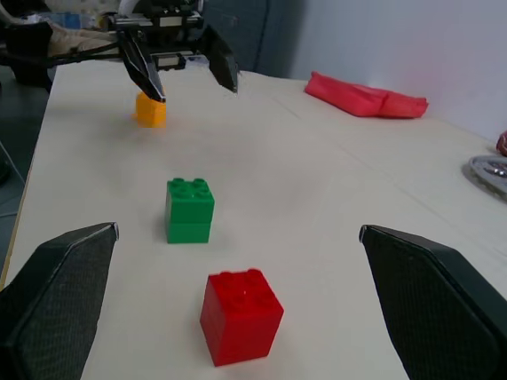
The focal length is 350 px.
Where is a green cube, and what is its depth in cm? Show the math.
Pixel: (190, 203)
Endpoints: (167, 201), (214, 201)
Apparent size = 214 - 167 = 47 px
Real size ≈ 3.1 cm
Depth = focal length × real size / apparent size = 350 × 3.1 / 47 = 23.1 cm
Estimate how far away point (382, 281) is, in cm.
9.0
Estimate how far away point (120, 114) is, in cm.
45.4
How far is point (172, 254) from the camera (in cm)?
24.3
